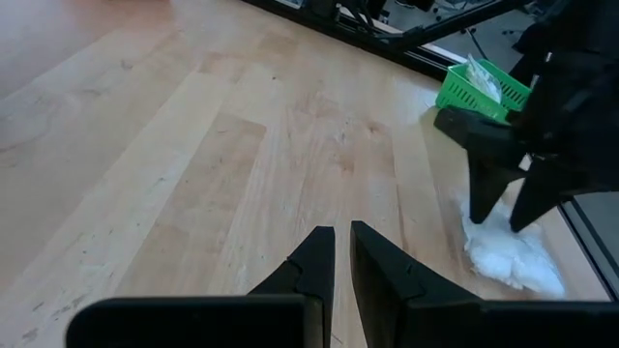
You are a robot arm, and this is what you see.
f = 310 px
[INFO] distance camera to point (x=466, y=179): 14 inches
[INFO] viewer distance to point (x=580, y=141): 9 inches
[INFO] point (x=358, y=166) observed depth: 12 inches
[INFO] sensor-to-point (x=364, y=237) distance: 4 inches
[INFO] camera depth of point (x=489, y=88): 17 inches
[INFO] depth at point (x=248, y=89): 13 inches
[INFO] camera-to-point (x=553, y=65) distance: 9 inches
